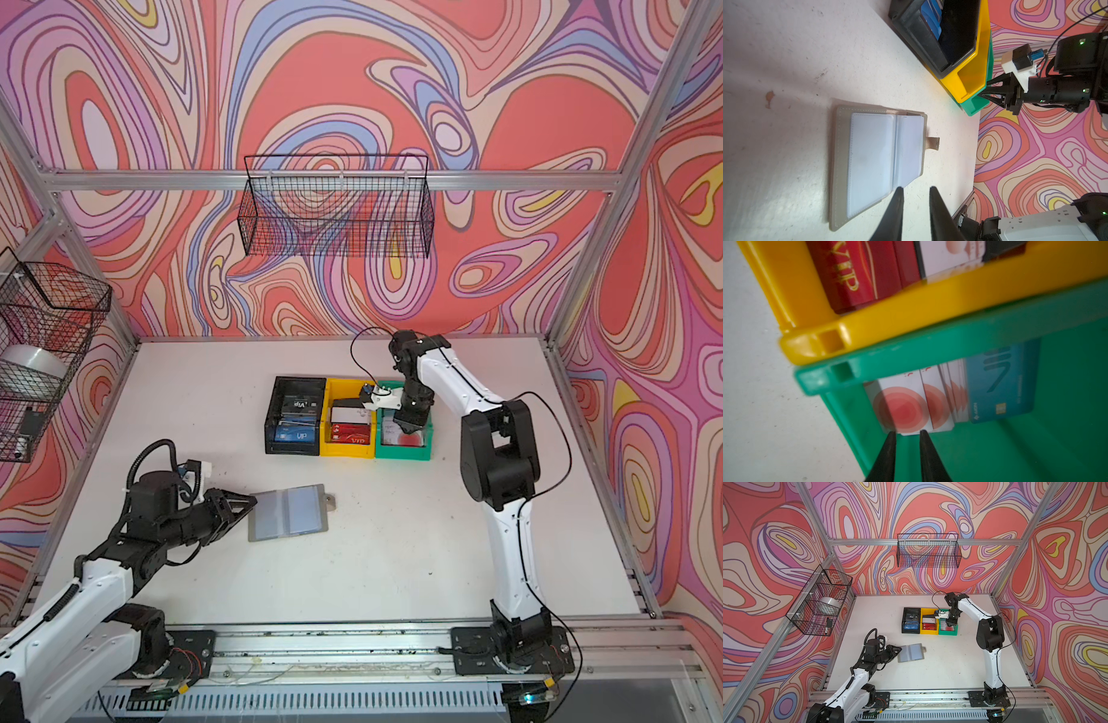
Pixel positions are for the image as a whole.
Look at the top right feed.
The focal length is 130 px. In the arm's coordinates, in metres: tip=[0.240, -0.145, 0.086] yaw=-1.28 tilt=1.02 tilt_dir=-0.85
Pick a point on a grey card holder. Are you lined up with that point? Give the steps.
Grey card holder: pixel (873, 158)
Spot straight below the gripper: (855, 169)
Error right in the image: about 0.020 m
Error up in the image: about 0.004 m
Image right, in the arm's axes = (cos(yaw), sin(yaw)) = (cos(-1.28), sin(-1.28)) = (0.287, -0.958)
Image up, in the arm's axes = (-sin(yaw), cos(yaw)) = (0.958, 0.287)
Move = error right * image right + error up * image up = 0.020 * (0.287, -0.958) + 0.004 * (0.958, 0.287) = (0.010, -0.018) m
New position = tip + move = (0.240, -0.145) + (0.010, -0.018) = (0.250, -0.163) m
Length of the move = sqrt(0.010^2 + (-0.018)^2) = 0.021 m
Lined up (within 0.02 m)? 0.021 >= 0.02, so no
